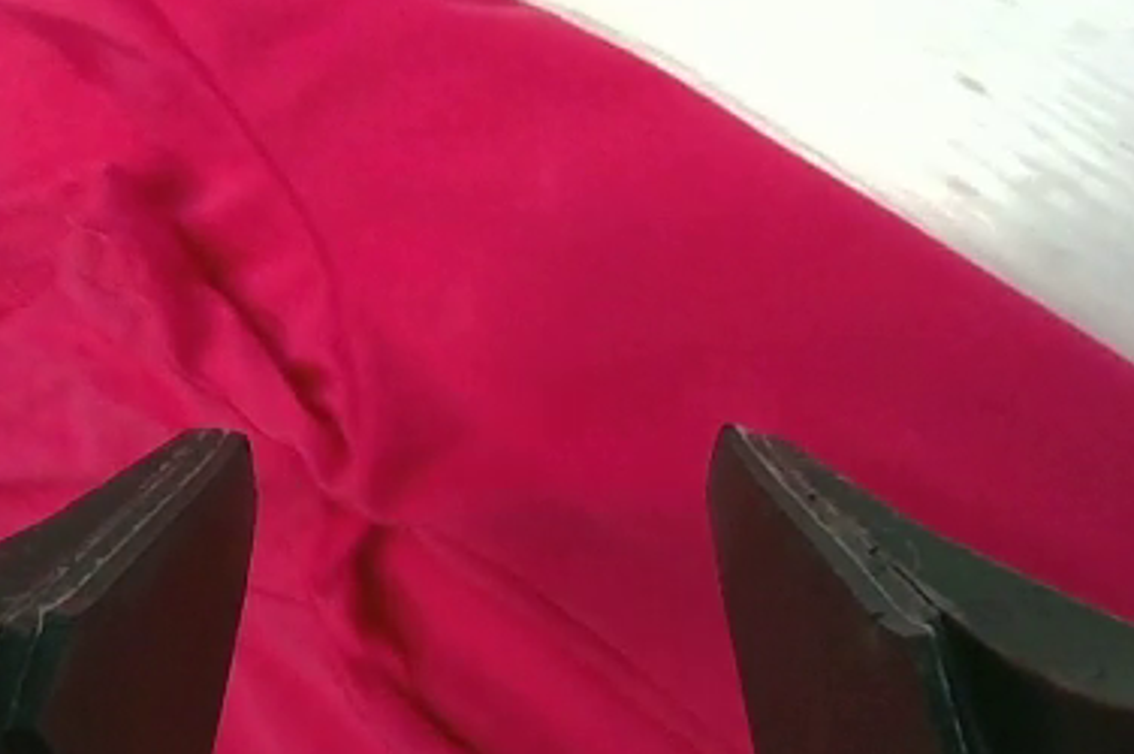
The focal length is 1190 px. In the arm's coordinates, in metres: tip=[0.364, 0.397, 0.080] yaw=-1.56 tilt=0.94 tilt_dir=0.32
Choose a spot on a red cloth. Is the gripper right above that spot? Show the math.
Red cloth: at (76, 137)
Spot straight below the gripper: (603, 402)
Offset right in the image ≈ -0.116 m
Offset up in the image ≈ 0.052 m
Image right, in the arm's axes = (cos(yaw), sin(yaw)) = (cos(-1.56), sin(-1.56)) = (0.011, -1.000)
Image up, in the arm's axes = (-sin(yaw), cos(yaw)) = (1.000, 0.011)
Move = offset right · image right + offset up · image up = -0.116 · (0.011, -1.000) + 0.052 · (1.000, 0.011) = (0.051, 0.117) m
New position = tip + move = (0.364, 0.397) + (0.051, 0.117) = (0.415, 0.514) m
Distance to move = √(0.051² + 0.117²) = 0.128 m
Lined up (within 0.02 m)? 0.128 ≥ 0.02, so no
